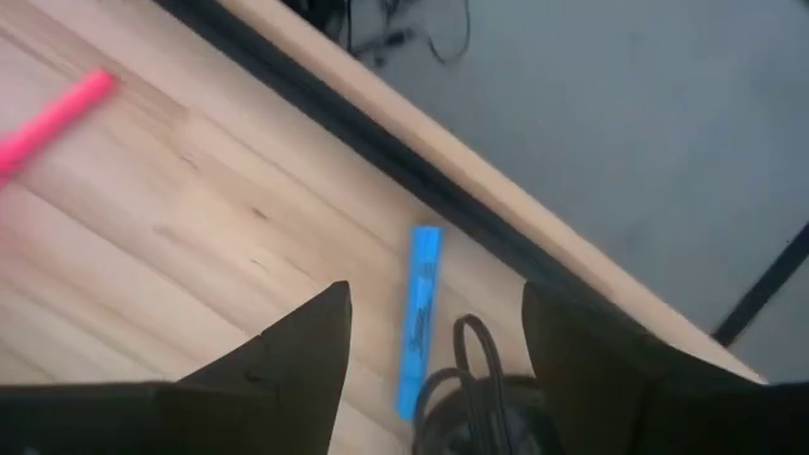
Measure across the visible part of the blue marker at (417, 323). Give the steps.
Actual size ≈ 12.5 cm
Edges: (409, 420), (427, 226)
Apparent size = √((427 - 409)² + (420 - 226)²) = 195 px
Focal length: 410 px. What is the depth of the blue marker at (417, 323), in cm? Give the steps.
Depth = focal length · actual size / apparent size = 410 · 12.5 / 195 = 26.3 cm
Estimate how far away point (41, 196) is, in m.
0.240
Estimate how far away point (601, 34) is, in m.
1.084
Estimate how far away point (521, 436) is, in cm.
23.5
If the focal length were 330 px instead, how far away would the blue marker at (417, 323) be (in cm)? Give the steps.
Depth = focal length · actual size / apparent size = 330 · 12.5 / 195 = 21.2 cm
